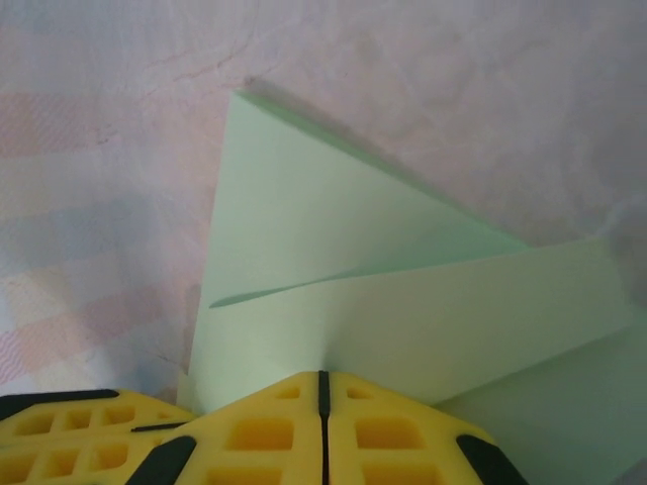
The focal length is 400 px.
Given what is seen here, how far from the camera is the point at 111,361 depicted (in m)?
0.184

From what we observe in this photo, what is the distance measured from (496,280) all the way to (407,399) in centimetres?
2.9

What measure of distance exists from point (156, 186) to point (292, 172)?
56 millimetres

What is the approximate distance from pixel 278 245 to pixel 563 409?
63 mm

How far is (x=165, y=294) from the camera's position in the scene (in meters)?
0.135

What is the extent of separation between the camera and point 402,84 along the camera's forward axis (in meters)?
0.065

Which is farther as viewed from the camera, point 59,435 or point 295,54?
point 59,435

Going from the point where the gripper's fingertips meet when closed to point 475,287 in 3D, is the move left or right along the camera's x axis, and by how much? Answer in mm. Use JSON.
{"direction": "right", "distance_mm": 24}

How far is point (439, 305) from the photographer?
70 mm

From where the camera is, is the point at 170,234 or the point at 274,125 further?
the point at 170,234

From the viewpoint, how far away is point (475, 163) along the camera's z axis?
6.1cm

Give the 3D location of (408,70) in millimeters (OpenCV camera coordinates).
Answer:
(15, -28, 64)

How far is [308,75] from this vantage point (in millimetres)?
76

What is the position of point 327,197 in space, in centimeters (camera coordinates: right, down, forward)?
(0.2, -0.9, 8.1)

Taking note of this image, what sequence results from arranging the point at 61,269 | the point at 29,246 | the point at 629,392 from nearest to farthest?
the point at 629,392, the point at 61,269, the point at 29,246

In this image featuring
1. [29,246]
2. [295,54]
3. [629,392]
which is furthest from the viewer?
[29,246]

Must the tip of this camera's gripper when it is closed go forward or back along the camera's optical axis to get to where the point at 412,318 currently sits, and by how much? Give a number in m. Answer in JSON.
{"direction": "back", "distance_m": 0.018}

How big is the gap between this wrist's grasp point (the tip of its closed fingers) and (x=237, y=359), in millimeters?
34

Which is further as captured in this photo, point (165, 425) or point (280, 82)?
point (165, 425)

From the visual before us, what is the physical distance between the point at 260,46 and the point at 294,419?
0.073 m

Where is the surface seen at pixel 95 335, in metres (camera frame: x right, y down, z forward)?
(-0.107, 0.044, 0.189)

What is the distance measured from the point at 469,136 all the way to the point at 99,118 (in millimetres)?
122

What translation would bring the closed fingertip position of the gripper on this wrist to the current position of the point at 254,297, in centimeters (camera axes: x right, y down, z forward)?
(-1.8, -2.1, 1.2)

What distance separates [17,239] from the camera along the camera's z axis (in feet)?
0.753

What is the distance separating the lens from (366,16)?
66 mm

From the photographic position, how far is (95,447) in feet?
0.388
